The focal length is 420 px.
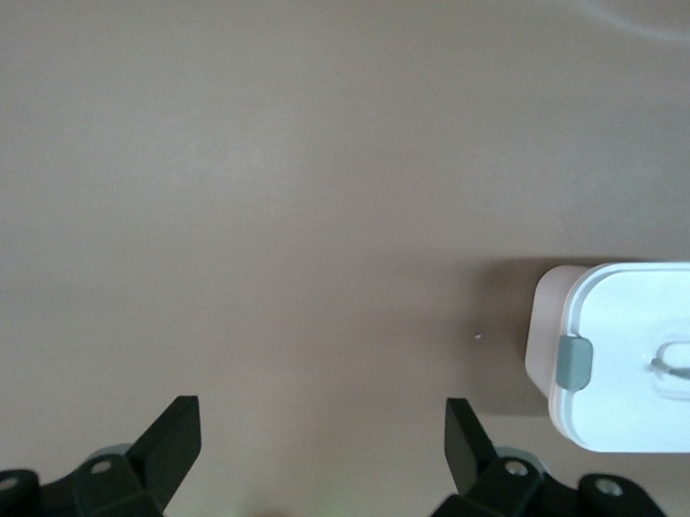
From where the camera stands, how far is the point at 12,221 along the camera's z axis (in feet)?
1.986

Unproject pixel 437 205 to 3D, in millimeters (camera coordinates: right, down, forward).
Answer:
(132, -86, 621)

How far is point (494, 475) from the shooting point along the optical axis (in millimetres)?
102

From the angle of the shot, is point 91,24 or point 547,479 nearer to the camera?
point 547,479

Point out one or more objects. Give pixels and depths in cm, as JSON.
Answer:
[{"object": "table", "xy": [323, 431], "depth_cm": 66.8}]

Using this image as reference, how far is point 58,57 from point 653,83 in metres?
0.848

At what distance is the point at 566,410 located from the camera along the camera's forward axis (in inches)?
19.94

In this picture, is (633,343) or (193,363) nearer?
(633,343)

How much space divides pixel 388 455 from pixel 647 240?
1.732ft

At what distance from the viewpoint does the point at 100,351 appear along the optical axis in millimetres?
638

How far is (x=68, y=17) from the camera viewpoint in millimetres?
568

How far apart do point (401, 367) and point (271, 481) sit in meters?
0.286

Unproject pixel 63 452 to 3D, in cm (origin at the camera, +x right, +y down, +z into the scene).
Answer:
(-45.5, 30.3, 66.0)

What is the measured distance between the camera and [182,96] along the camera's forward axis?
58.8cm

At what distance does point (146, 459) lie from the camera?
0.115 m

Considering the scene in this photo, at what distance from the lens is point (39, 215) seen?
60.5cm

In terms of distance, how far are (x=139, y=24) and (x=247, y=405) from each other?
57.7cm
